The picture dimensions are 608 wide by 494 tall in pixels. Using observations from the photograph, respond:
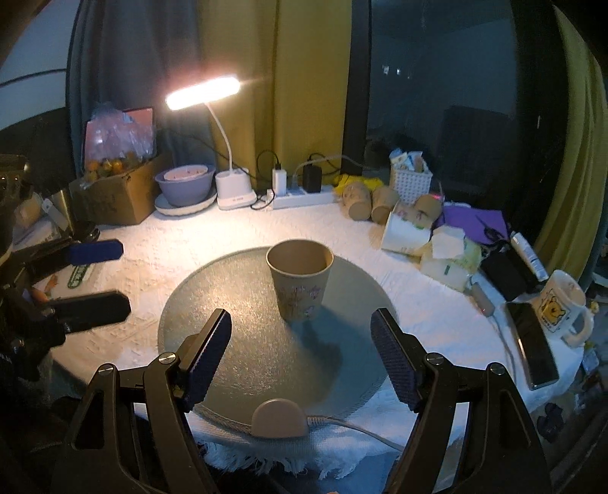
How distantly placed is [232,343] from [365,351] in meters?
0.155

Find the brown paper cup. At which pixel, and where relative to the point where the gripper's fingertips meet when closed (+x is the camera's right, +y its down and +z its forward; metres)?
[300, 281], offset (-0.001, -0.005, 0.100)

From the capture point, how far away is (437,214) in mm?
468

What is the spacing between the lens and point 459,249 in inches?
12.03

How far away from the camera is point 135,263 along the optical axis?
357mm

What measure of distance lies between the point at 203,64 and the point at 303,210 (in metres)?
0.458

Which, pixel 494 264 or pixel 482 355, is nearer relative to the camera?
pixel 482 355

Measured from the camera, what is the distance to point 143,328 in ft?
0.821

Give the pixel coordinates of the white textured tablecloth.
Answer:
[152,266]

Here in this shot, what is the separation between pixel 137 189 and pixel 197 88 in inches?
11.04

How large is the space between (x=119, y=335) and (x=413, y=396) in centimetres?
34.1

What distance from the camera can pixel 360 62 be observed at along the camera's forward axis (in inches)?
18.35

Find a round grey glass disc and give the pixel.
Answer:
(236, 342)

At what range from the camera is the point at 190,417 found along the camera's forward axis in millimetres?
168

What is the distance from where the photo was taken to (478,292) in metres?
0.284

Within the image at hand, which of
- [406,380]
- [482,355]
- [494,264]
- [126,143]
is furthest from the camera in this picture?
[126,143]

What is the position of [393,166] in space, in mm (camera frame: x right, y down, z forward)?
(231, -205, 522)

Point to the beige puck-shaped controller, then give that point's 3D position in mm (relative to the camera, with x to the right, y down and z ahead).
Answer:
(280, 418), at (-18, 152, 169)

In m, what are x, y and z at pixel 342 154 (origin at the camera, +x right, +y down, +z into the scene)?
(0.116, -0.264, 0.606)

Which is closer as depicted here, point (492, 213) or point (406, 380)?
point (406, 380)

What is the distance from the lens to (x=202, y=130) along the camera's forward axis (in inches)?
20.64
